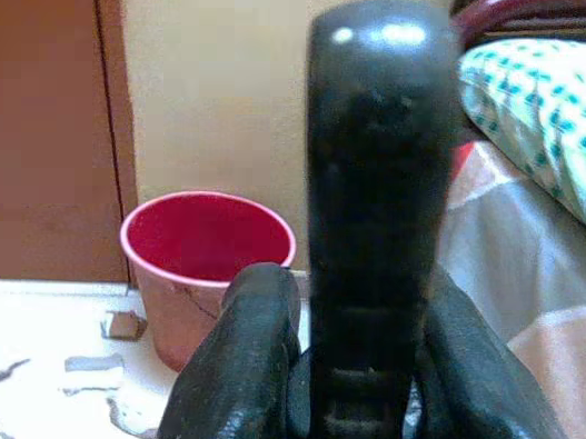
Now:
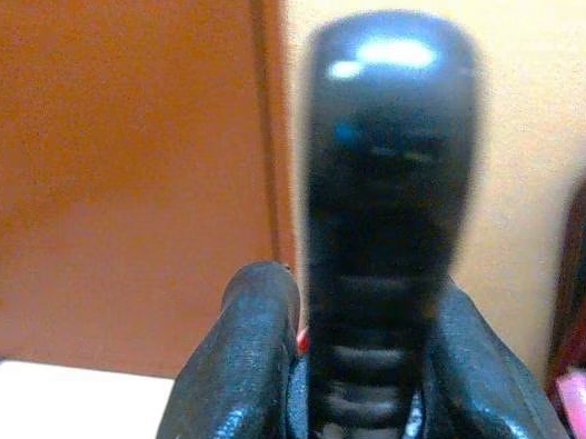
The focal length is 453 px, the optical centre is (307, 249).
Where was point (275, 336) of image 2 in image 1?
on the gripper
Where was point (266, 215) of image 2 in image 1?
[90, 71]
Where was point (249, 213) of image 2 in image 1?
[70, 68]
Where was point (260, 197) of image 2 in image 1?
[82, 49]
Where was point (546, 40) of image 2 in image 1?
out of view
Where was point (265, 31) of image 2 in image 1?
out of view
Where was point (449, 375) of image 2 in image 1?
on the gripper
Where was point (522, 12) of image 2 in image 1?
out of view
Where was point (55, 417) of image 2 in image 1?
out of view
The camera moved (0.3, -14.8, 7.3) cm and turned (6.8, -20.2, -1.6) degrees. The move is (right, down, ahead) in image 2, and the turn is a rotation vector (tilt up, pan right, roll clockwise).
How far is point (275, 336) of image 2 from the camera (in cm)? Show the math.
Match in image 1: it moves with the camera, so can't triangulate
Depth ≈ 6.8 cm
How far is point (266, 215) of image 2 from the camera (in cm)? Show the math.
Match in image 1: (90, 71)
Lens distortion: small
Corrected for the turn = (90, 71) rotated by (-6.8, 20.2, 1.6) degrees = (272, 141)
Parallax in y = 141 − 215 = -74 px
Pixels from centre = 141 − 249 = -108 px
Depth = (focal length × move down − pixels from centre × move ahead) ÷ parallax = (453 × (-14.8) − (-108) × 7.3) ÷ (-74) = (-6704.4 − (-788.4)) ÷ (-74) = -5916 ÷ (-74) = 79.9 cm
